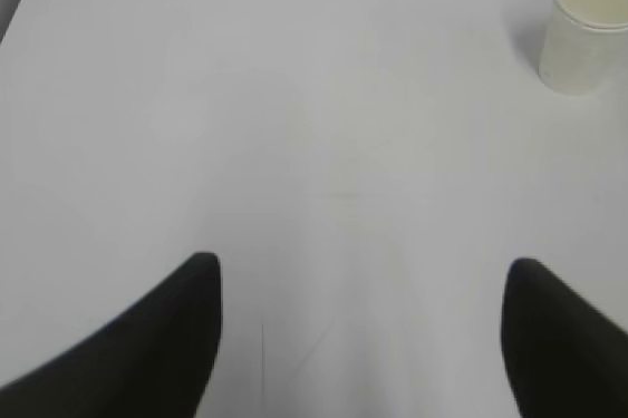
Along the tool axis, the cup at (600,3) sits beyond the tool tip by 32.7 cm.
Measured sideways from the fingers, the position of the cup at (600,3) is 18.0 cm right.
